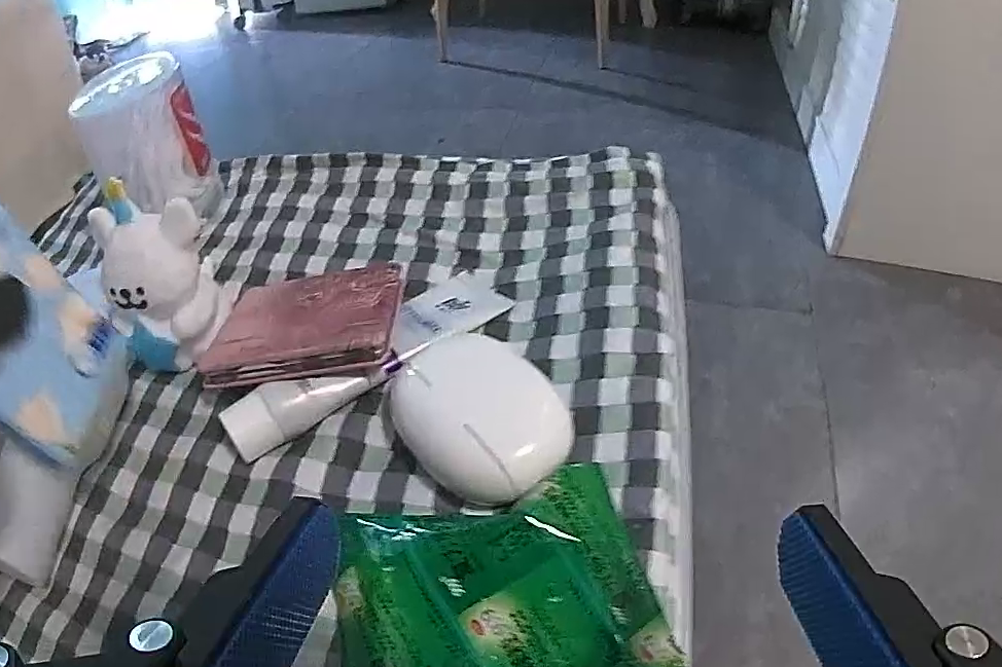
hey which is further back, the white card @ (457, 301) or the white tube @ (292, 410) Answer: The white card, I'd say.
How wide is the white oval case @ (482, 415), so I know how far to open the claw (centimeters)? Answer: Best guess: 4.5 centimeters.
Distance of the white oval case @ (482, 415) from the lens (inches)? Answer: About 7.1 inches.
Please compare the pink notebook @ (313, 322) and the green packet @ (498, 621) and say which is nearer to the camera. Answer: The green packet is nearer the lens.
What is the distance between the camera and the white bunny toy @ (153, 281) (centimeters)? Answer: It's 19.6 centimeters away.
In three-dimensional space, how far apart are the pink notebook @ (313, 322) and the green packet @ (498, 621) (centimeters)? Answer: Best guess: 12.3 centimeters.
